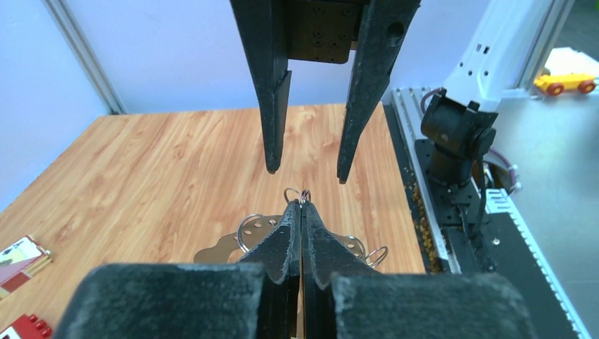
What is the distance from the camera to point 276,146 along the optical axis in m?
0.163

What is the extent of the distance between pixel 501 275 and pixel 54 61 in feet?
2.983

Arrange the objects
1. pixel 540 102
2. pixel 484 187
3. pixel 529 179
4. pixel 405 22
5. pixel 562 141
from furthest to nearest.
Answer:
pixel 540 102 → pixel 562 141 → pixel 529 179 → pixel 484 187 → pixel 405 22

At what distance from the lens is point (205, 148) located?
0.627 metres

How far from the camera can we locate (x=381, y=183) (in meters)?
0.513

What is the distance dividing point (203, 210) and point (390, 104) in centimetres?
48.4

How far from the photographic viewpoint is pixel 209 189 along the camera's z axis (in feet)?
1.759

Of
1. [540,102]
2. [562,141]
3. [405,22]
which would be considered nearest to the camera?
[405,22]

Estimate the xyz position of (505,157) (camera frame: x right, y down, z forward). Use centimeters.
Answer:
(34.0, -2.5, 51.4)

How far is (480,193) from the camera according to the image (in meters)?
0.458

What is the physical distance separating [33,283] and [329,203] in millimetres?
438

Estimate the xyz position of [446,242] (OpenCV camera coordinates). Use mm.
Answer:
(197, 98, 423)

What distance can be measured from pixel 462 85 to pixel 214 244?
0.405 metres

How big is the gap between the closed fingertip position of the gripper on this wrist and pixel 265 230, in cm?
32.2

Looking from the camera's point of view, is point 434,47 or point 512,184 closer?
point 512,184

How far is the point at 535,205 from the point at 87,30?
948 millimetres

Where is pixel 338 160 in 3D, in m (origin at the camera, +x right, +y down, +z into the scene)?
(0.018, -0.006, 0.165)

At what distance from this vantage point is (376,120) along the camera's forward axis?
2.137ft

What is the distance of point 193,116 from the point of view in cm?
72.5

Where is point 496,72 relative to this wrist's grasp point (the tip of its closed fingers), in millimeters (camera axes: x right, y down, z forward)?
(228, -136, 209)

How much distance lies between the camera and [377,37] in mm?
131

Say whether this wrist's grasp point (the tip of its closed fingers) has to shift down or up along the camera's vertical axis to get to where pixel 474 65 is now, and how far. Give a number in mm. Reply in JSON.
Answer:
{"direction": "up", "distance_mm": 149}

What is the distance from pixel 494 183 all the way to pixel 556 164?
0.380 feet

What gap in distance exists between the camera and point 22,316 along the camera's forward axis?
1.171 ft

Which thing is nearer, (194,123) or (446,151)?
(446,151)

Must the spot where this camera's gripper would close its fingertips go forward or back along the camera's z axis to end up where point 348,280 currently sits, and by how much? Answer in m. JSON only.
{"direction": "back", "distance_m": 0.115}

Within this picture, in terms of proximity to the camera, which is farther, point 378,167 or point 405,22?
point 378,167
